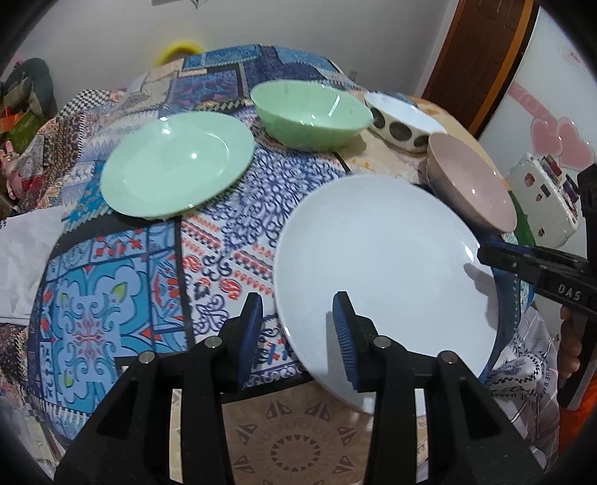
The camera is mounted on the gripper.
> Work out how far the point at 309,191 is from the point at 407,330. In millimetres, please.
~140 millimetres
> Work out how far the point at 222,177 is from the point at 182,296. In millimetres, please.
~119 millimetres
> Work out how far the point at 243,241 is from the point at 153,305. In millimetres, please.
~88 millimetres
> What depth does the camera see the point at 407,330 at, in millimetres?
Approximately 137 millimetres.
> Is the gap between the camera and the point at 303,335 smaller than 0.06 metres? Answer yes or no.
no
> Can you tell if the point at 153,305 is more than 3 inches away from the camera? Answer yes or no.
yes
